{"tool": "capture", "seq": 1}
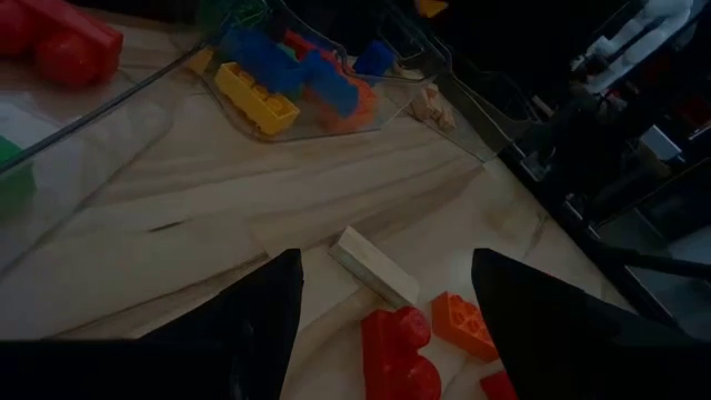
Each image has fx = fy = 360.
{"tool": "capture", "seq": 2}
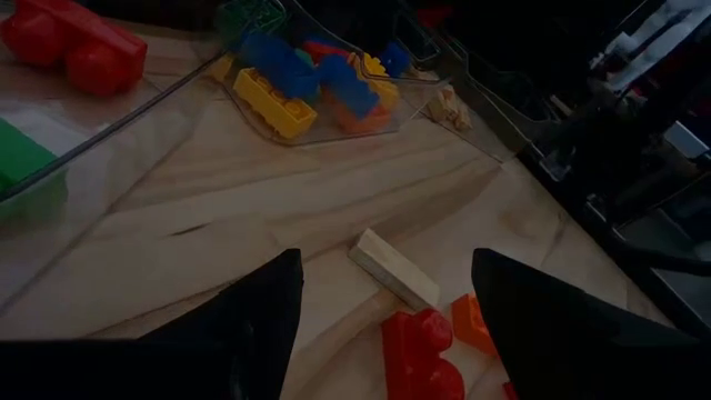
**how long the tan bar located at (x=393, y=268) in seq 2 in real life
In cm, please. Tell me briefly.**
That's around 8.1 centimeters.

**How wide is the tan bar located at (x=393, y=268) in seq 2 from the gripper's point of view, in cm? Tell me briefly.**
Best guess: 2.9 centimeters.

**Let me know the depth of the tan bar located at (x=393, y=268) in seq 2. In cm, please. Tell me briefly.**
It's about 27.9 centimeters away.

